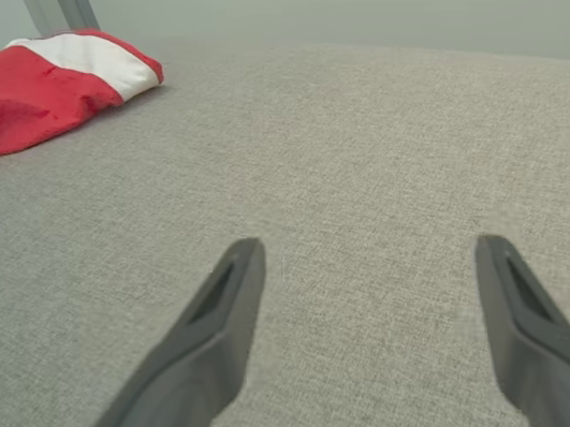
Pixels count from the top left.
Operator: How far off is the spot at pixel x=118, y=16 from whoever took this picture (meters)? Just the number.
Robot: 1.060
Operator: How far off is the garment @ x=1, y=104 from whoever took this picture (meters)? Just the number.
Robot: 0.410
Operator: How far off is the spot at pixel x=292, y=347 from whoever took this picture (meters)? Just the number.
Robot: 0.219
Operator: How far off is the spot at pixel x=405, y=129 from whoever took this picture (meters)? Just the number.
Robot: 0.326
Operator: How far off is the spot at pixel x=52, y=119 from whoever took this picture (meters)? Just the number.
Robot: 0.419
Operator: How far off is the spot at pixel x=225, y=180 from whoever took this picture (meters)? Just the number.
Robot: 0.322
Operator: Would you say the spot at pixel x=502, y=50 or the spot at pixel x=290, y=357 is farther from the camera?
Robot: spot at pixel x=502, y=50
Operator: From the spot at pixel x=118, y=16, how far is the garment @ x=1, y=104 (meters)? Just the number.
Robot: 0.725
